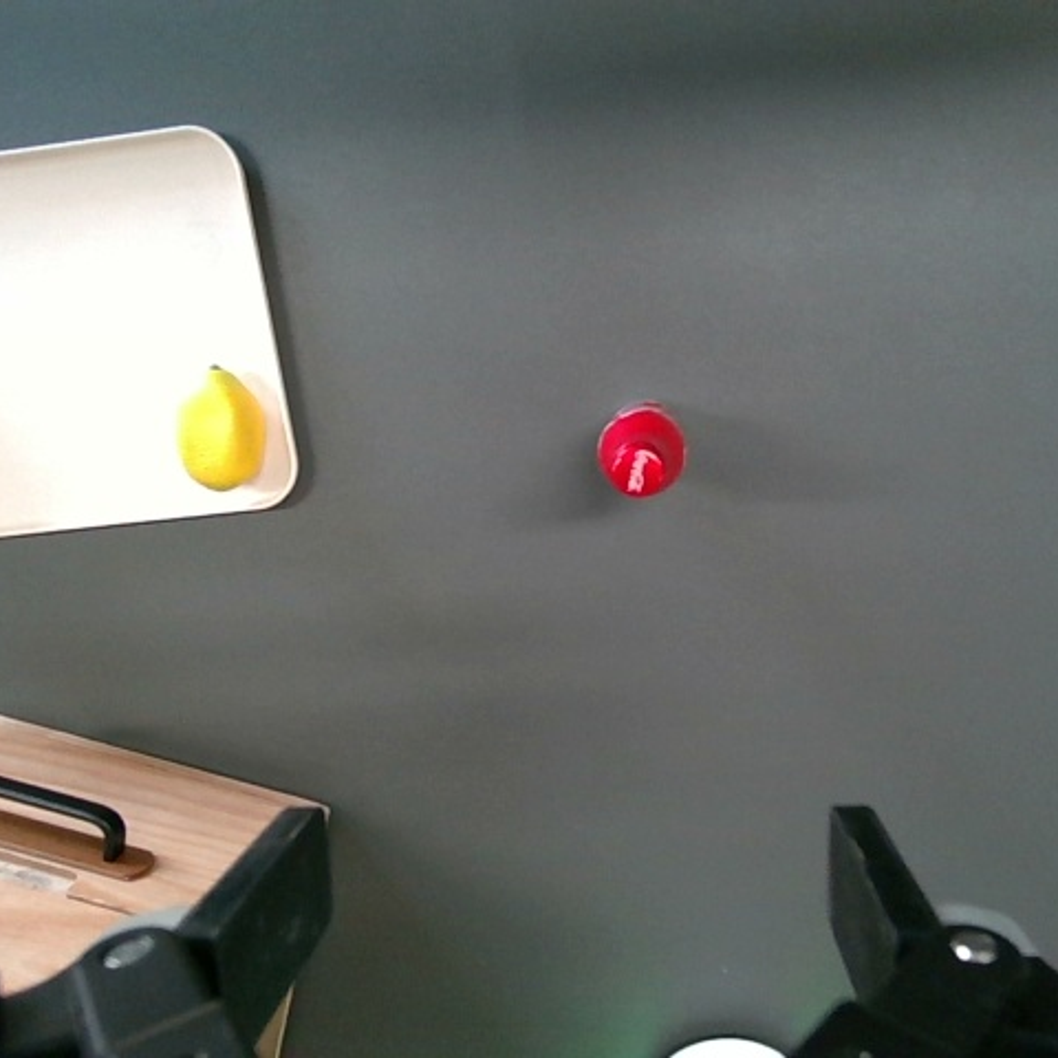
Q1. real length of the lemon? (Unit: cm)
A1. 8.6 centimetres.

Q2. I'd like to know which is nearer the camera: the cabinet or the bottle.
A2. The bottle.

